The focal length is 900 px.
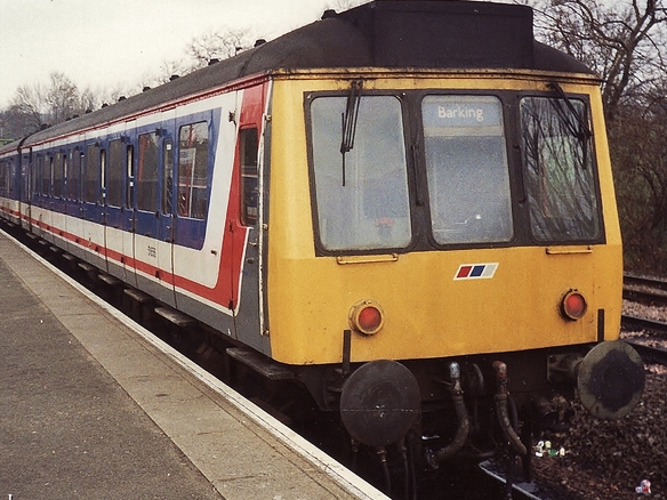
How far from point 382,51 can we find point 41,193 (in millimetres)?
15259

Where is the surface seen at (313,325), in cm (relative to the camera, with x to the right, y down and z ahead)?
(-12, 47, 552)

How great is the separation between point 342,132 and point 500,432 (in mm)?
2244

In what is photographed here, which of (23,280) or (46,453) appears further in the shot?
(23,280)

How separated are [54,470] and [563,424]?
11.7ft

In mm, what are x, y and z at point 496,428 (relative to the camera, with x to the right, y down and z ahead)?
(1093, 1202, 6120)

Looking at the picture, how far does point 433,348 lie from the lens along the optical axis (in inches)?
227

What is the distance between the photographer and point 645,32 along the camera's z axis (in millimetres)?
22642

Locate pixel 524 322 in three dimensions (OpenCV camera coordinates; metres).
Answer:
(1.25, 0.47, 5.96)

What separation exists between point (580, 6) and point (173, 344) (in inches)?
673

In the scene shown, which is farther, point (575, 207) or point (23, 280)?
point (23, 280)

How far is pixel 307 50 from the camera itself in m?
5.73

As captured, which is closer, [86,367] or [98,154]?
[86,367]

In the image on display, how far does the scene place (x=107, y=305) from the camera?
11.4 meters

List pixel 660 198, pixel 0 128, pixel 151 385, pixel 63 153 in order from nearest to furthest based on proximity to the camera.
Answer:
pixel 151 385 → pixel 63 153 → pixel 660 198 → pixel 0 128

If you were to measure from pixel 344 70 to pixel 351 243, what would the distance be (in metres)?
1.10

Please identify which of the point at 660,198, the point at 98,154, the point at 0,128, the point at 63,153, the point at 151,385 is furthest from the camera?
the point at 0,128

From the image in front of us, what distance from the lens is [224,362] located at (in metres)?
8.00

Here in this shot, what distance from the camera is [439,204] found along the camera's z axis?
5.82m

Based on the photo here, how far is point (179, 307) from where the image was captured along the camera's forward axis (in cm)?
832

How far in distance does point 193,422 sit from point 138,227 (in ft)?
14.1

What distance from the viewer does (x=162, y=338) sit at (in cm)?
1090

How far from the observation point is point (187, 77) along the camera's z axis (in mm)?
8636
